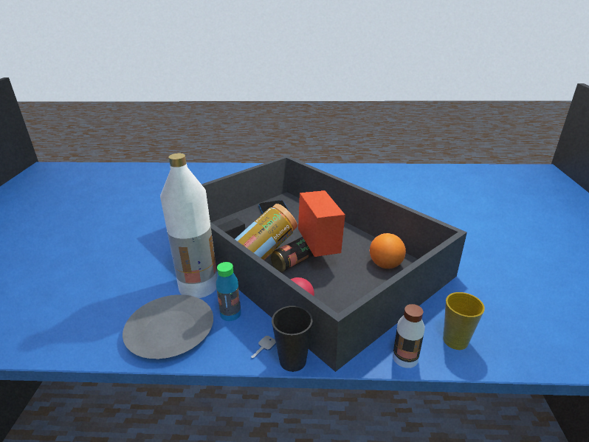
Q1. Work out whether point (x=47, y=432) or the cup located at (x=459, y=323) is the more distant one.
A1. point (x=47, y=432)

Q2. closer one? the box located at (x=320, y=223) / point (x=378, y=298)
A2. point (x=378, y=298)

Q3. depth of the bottle located at (x=228, y=292)
(in mm)
A3. 800 millimeters

Q4. In this image, is point (x=541, y=206) over 700 millimeters away from the camera? Yes or no?
A4. yes

Q5. the camera and the plate located at (x=167, y=326) more than 1500 millimeters apart? Yes or no?
A5. no

Q6. please estimate depth for point (x=288, y=240)
(in mm)
A6. 1085 millimeters

Q7. Which is further off, point (x=371, y=184) or point (x=174, y=347)?
A7. point (x=371, y=184)

Q8. Point (x=319, y=385) is how far from the camera in mm?
A8. 727 millimeters

